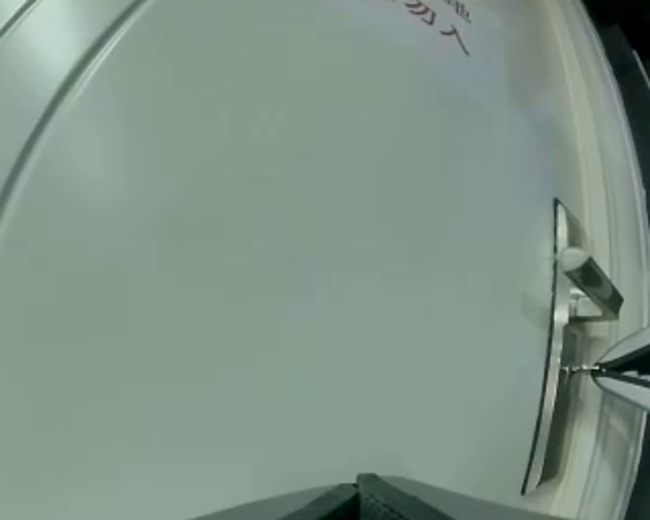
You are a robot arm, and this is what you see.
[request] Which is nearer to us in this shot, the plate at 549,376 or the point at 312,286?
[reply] The point at 312,286.
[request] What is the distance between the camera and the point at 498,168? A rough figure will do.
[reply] 11 inches.
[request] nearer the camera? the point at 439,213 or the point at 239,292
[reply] The point at 239,292.
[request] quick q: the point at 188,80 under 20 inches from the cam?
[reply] Yes.
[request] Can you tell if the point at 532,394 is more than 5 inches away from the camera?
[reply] Yes.
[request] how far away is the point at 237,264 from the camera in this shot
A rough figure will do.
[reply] 6 inches.
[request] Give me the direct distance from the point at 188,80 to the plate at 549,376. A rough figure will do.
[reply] 15 inches.
